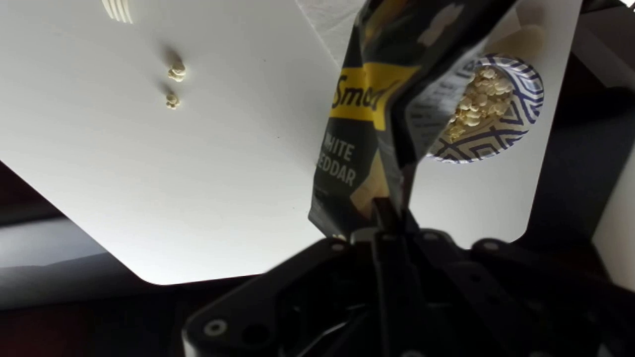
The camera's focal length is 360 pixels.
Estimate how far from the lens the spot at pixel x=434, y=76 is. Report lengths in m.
0.131

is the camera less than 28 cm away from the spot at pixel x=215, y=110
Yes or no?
no

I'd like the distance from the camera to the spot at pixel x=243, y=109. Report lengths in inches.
18.1

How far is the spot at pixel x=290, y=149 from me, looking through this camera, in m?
0.508

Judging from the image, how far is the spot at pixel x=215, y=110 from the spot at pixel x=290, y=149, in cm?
11.3

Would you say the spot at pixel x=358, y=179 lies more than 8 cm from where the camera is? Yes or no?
yes

